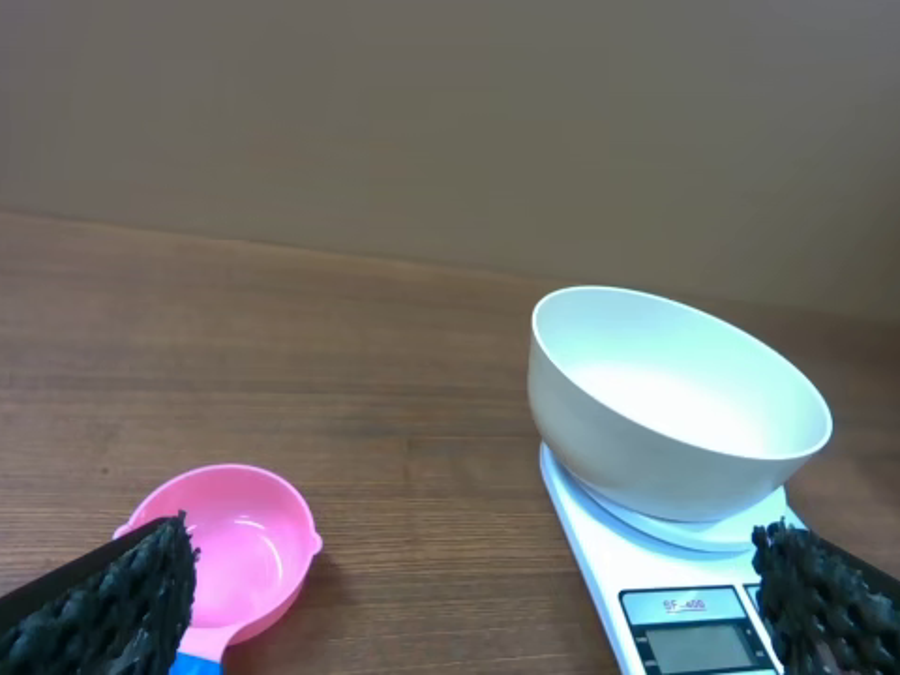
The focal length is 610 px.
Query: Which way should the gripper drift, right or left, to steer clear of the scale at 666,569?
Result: left
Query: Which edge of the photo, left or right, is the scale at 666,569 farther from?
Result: left
